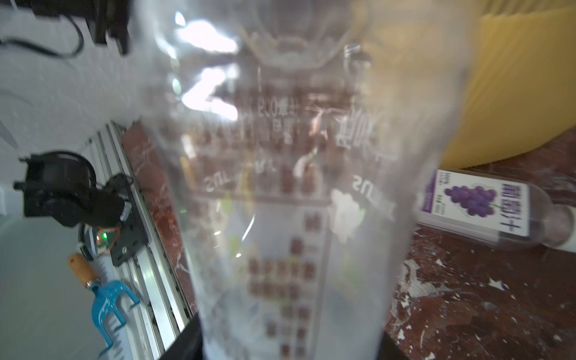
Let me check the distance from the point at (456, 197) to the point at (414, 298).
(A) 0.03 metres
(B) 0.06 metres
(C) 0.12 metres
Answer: C
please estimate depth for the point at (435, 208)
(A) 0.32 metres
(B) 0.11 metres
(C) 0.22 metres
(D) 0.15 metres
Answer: C
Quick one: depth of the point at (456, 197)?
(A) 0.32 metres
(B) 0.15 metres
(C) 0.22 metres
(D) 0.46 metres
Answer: C
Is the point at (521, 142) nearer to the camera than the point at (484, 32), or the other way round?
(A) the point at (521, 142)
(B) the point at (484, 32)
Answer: B
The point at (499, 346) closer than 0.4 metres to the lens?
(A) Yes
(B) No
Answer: A
